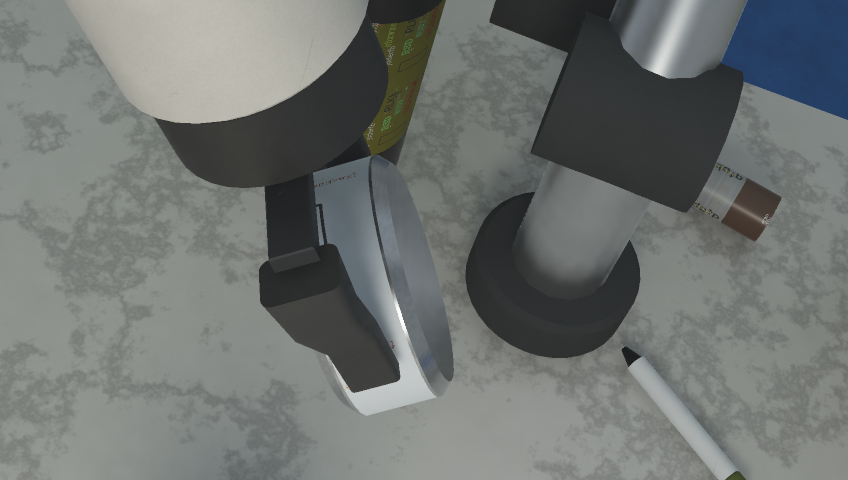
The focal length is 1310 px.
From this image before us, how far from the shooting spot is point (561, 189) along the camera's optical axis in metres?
0.680

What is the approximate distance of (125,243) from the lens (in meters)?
0.749

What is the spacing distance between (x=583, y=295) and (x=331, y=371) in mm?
351

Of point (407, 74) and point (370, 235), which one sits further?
point (407, 74)

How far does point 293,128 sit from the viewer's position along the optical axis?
347 millimetres

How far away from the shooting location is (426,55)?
723 millimetres

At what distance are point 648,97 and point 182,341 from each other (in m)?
0.288

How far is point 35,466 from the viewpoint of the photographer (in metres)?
0.666

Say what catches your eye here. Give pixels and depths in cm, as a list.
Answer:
- battery (737,201): 81.8 cm

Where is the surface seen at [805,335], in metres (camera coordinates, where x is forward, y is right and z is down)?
(0.807, 0.234, 0.059)

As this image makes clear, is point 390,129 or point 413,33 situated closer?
point 413,33

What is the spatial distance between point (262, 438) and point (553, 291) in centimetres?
18.1

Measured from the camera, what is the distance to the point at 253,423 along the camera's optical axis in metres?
0.703

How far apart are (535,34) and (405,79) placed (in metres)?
0.076

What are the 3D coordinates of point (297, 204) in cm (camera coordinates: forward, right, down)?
(35.5, -3.4, -1.0)

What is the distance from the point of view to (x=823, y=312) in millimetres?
820

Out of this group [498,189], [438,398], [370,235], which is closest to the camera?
[370,235]

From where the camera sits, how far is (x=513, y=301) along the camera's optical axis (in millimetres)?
736
